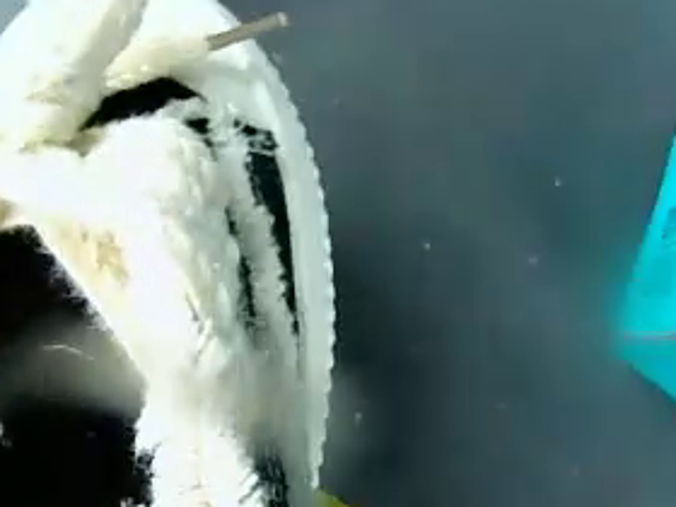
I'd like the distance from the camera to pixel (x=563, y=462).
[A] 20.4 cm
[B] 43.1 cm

[A]

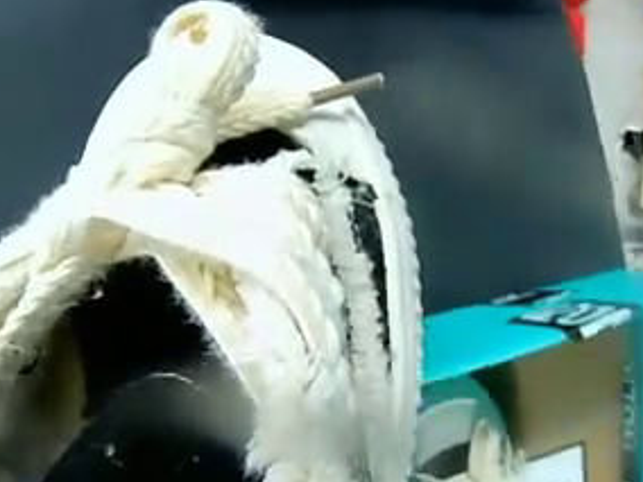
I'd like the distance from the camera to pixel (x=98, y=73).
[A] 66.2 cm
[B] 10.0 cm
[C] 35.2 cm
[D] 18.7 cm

[C]

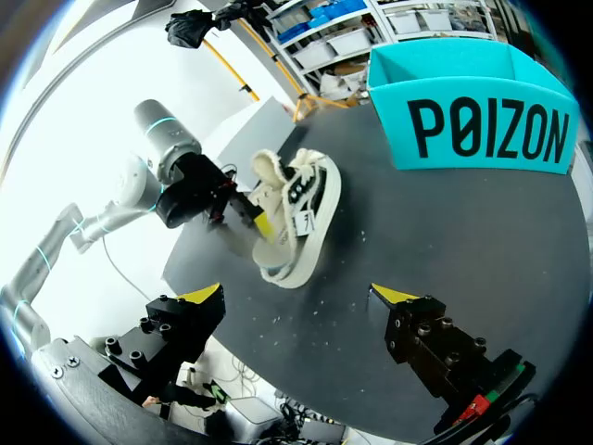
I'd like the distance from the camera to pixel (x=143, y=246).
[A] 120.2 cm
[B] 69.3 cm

[A]

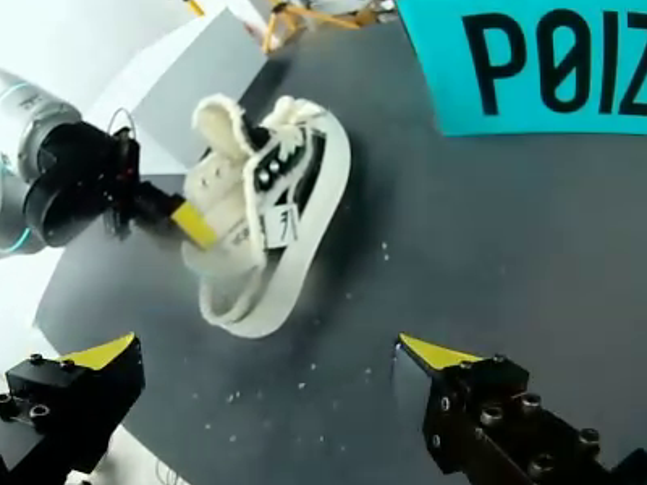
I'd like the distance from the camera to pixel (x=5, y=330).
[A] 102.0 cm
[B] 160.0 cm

[A]

